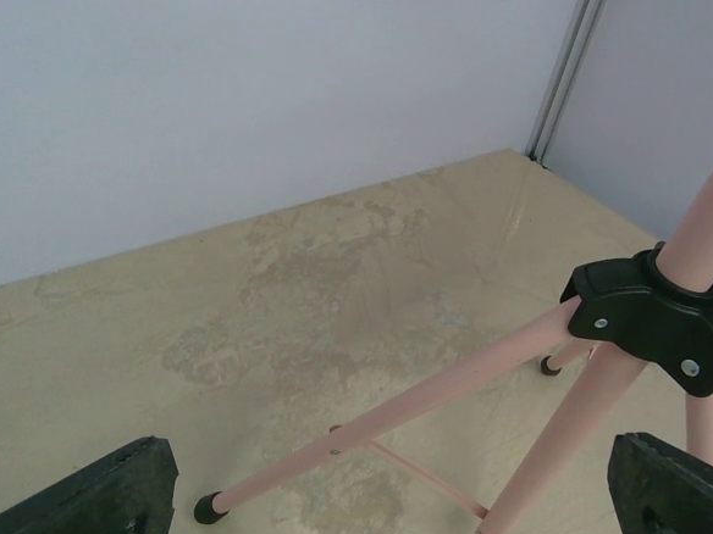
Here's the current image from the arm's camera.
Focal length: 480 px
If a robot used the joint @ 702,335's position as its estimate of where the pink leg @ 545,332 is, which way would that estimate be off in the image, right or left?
right
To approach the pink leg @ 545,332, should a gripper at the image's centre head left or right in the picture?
right
